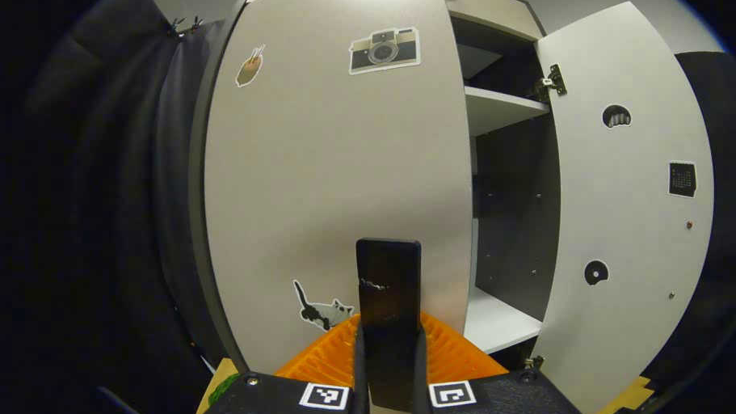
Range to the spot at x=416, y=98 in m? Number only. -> 0.139
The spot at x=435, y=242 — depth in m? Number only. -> 0.140
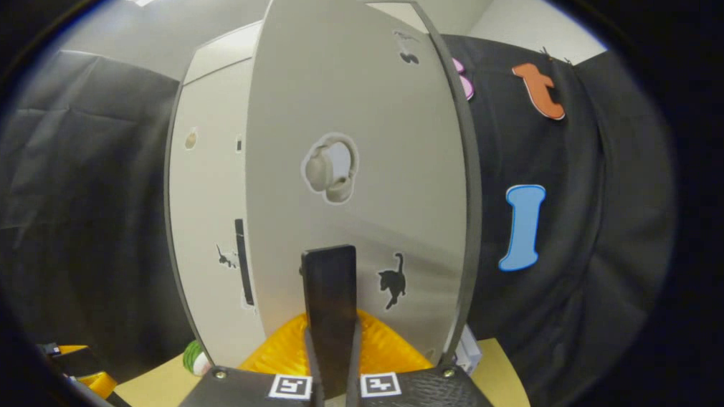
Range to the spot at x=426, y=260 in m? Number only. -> 0.168
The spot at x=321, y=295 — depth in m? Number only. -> 0.108
